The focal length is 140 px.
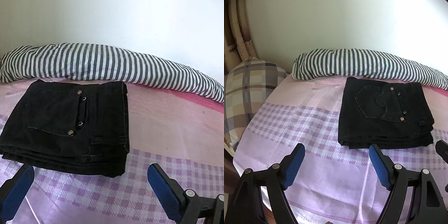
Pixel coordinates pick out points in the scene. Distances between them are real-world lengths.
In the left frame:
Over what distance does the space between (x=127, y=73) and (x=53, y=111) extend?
25.1 centimetres

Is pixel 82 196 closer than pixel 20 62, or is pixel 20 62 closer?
pixel 82 196

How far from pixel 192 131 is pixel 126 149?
0.726ft

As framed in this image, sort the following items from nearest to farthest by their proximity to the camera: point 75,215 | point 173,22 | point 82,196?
1. point 75,215
2. point 82,196
3. point 173,22

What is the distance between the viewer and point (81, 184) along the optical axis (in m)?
0.206

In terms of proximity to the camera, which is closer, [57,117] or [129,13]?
[57,117]

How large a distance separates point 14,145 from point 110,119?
184 millimetres

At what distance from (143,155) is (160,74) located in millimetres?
279

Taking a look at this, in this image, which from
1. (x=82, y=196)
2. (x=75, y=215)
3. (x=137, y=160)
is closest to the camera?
(x=75, y=215)

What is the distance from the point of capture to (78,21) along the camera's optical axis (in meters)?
0.459

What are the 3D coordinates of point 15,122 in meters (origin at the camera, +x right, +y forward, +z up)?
(-0.200, 0.231, -0.018)

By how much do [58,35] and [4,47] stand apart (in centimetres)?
33.7

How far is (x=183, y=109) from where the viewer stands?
39.1 centimetres

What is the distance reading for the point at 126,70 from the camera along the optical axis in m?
0.404

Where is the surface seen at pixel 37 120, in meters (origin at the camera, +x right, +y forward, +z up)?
(-0.152, 0.248, -0.017)

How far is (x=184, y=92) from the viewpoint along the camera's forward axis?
47.1 cm

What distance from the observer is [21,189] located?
66 mm

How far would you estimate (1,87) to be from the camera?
1.243ft

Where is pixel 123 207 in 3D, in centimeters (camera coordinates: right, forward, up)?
(2.4, 18.4, -15.4)

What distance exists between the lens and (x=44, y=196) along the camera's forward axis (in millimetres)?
176

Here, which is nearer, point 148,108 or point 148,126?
point 148,126

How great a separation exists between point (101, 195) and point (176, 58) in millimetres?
584

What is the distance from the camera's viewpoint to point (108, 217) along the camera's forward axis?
0.169 metres
